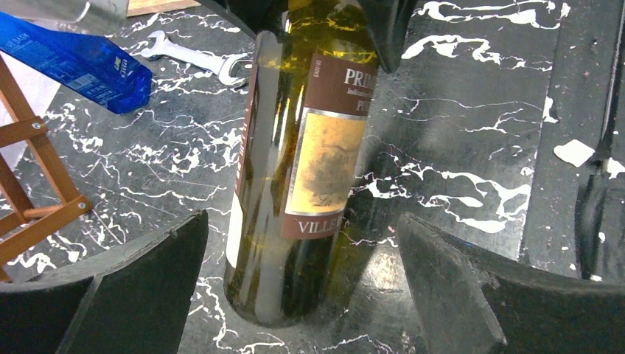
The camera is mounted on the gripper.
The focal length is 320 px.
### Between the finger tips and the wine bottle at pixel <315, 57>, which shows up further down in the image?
The finger tips are further down in the image.

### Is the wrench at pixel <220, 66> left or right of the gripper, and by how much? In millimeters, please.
105 millimeters to the left, roughly.

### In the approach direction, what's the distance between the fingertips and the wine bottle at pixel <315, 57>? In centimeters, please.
Looks like 6.4 centimeters.

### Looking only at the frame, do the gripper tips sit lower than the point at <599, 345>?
Nope.

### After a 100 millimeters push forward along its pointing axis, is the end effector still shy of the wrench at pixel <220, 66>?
Yep

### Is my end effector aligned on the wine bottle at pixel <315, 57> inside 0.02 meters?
Nope

